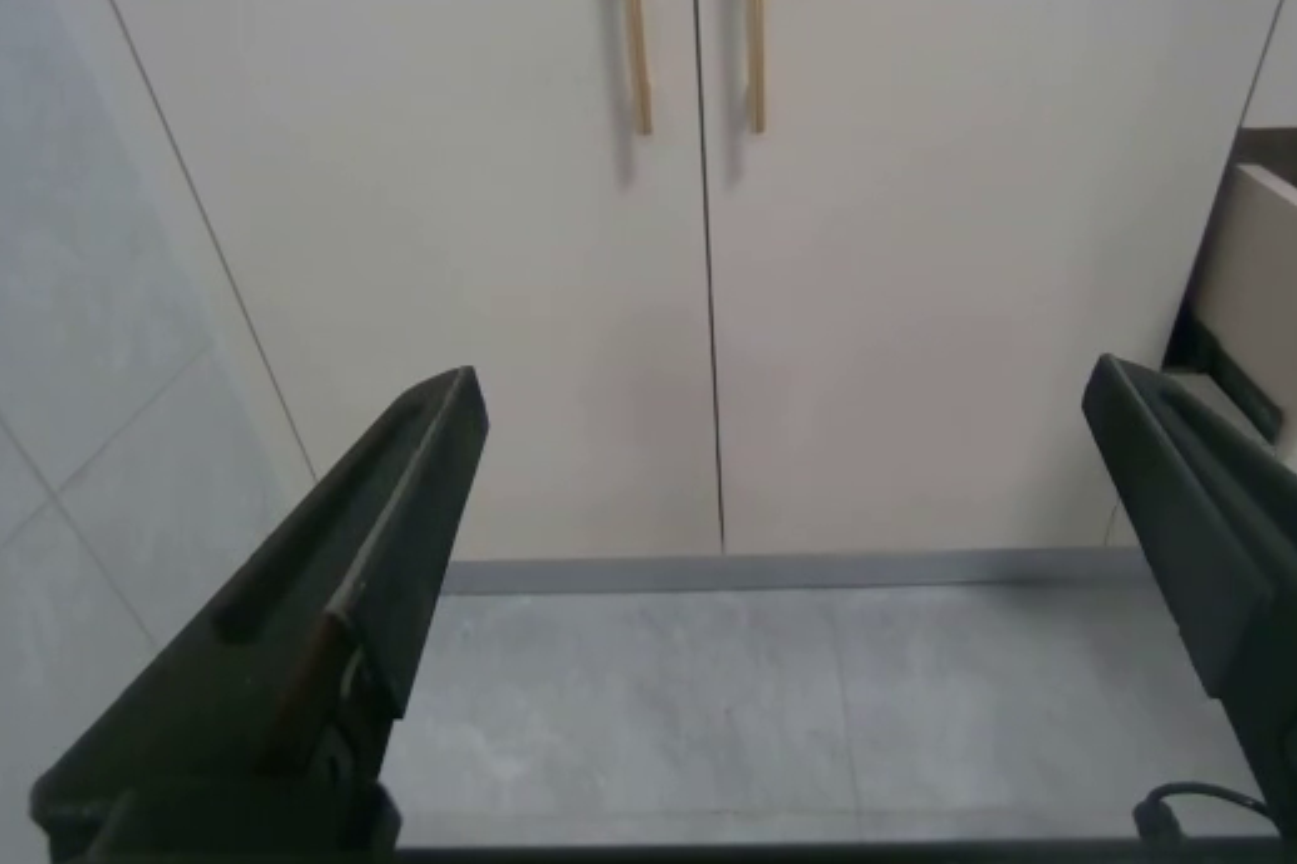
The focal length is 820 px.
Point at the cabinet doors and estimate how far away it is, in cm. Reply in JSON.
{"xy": [694, 191], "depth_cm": 65.6}
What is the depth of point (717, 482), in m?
0.852
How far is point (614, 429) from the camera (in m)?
0.800
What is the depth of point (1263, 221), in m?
0.633
